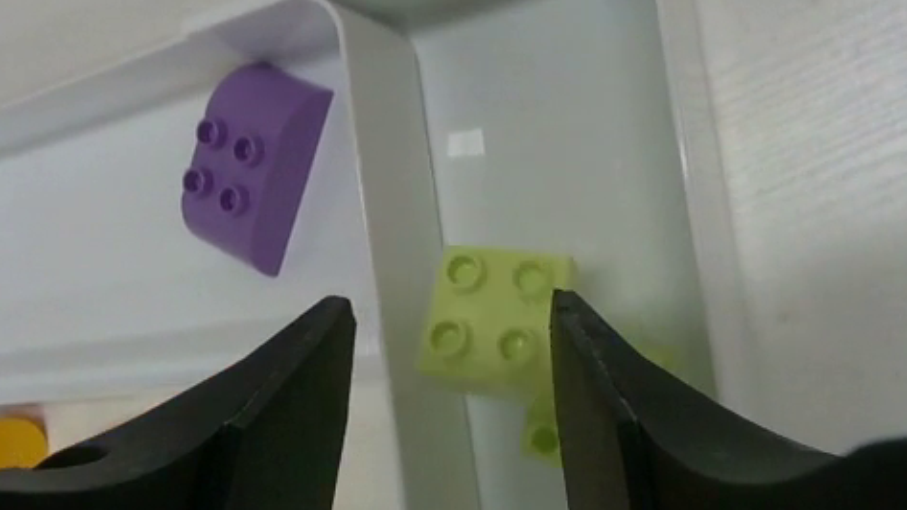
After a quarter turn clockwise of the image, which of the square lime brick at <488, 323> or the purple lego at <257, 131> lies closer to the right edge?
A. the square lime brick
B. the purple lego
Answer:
B.
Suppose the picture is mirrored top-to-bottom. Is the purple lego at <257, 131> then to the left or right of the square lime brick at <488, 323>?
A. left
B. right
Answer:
A.
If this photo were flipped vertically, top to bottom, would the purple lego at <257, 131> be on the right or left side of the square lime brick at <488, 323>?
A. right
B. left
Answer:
B.
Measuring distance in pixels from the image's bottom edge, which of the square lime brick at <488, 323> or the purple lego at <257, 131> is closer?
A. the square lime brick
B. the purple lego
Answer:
A.
